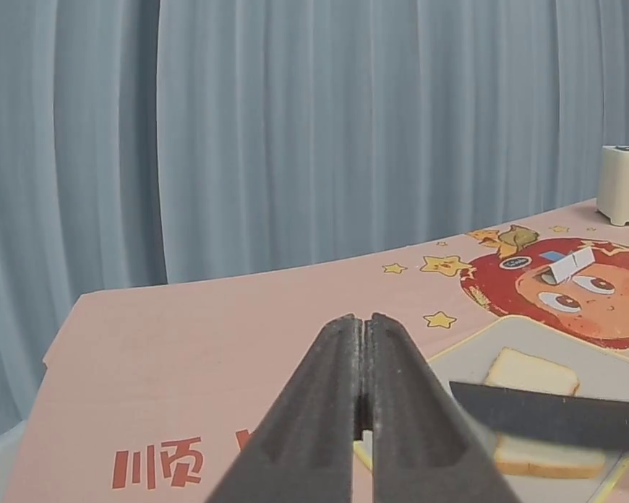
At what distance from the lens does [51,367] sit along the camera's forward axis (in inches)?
13.82

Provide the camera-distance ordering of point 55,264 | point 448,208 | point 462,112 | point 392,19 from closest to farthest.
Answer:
1. point 55,264
2. point 392,19
3. point 462,112
4. point 448,208

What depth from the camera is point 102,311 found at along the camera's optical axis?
18.30 inches

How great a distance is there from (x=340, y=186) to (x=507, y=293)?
2.447 feet

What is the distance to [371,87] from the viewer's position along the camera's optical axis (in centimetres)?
104.1

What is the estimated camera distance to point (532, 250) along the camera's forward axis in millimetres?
597

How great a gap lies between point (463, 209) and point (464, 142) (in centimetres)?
24.9

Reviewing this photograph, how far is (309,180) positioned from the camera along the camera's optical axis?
1.065 metres

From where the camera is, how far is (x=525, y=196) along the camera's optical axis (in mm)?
1421

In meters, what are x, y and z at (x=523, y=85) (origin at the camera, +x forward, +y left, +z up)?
(1.246, -0.829, 0.614)

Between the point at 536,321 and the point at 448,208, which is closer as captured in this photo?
the point at 536,321

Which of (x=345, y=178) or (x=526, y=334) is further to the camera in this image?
(x=345, y=178)

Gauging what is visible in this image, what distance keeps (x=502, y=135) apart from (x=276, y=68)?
2.938 ft

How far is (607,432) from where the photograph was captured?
0.221 metres

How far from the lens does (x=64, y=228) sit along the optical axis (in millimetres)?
886

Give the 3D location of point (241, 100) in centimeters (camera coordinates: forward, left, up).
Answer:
(93.5, 20.1, 38.7)

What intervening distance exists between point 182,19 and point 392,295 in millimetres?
817

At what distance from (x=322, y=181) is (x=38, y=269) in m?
0.827

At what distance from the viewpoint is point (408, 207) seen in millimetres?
1230

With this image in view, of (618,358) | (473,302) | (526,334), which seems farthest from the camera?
(473,302)

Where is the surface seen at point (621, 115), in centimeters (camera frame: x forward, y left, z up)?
(153.9, -165.0, 61.9)

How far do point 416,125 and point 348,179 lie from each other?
28.6cm

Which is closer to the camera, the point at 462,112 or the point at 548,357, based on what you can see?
the point at 548,357
